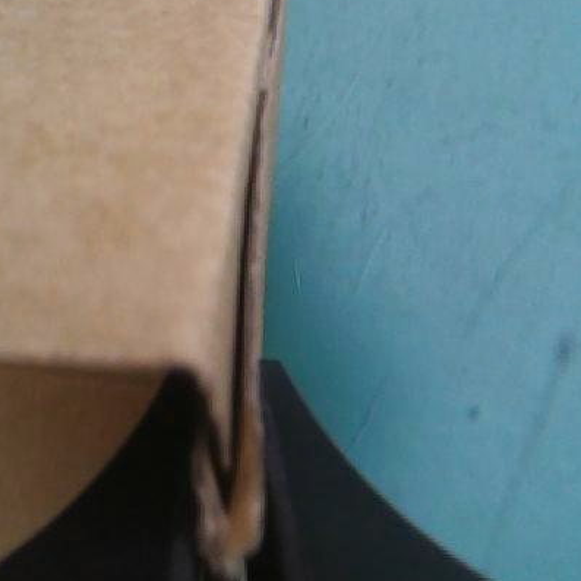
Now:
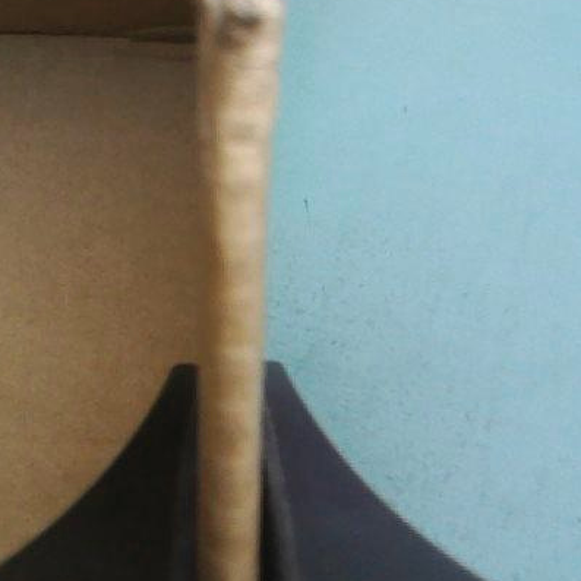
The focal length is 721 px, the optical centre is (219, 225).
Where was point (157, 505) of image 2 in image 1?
on the gripper
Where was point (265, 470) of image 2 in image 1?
on the gripper
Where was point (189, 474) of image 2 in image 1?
on the gripper
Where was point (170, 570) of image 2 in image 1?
on the gripper
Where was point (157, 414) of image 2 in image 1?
on the gripper
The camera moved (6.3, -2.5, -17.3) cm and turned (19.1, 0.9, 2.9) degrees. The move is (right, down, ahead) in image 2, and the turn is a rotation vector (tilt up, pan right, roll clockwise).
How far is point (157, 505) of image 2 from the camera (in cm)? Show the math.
Same point in image 1: it moves with the camera, so can't triangulate
Estimated depth ≈ 7.8 cm
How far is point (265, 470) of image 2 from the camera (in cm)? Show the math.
Same point in image 1: it moves with the camera, so can't triangulate
Estimated depth ≈ 8.6 cm
